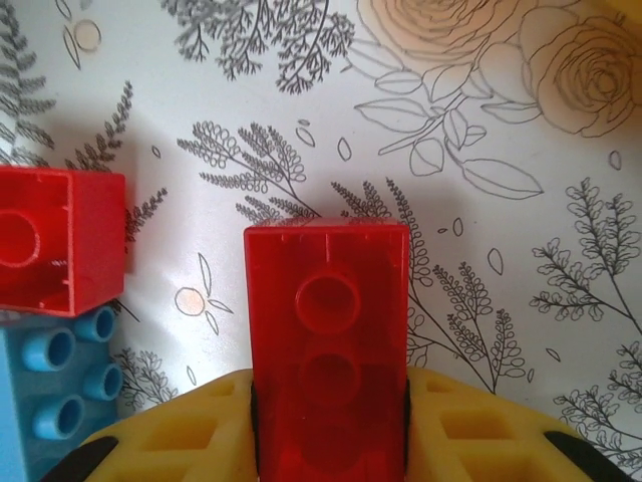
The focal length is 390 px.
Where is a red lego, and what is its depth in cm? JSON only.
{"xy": [328, 278], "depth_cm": 7.6}
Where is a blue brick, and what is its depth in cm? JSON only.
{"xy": [61, 382], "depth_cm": 9.1}
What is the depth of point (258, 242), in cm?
7.6
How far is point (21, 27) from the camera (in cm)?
10.0
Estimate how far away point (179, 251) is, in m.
0.105
